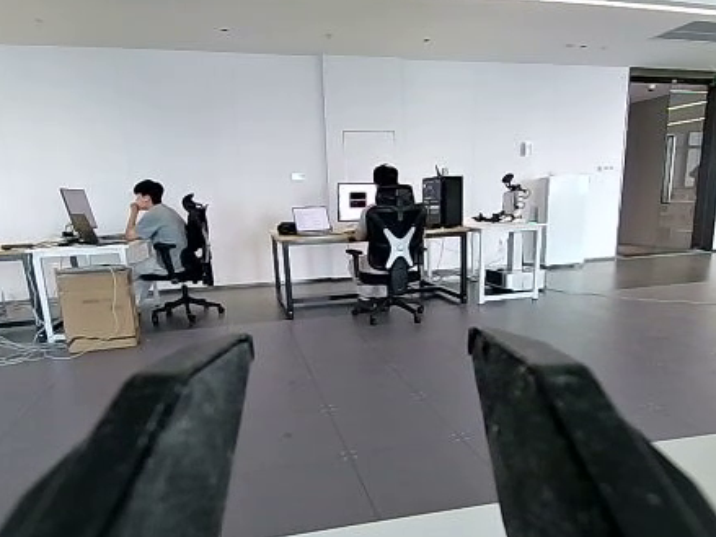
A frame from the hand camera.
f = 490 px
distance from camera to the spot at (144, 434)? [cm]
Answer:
6.4
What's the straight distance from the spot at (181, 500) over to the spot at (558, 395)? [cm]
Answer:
5.4
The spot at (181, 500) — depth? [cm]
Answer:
6.8
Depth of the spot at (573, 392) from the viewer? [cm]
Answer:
6.7
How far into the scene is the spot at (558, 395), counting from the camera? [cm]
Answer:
6.7
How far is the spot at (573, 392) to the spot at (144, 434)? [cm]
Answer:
5.8
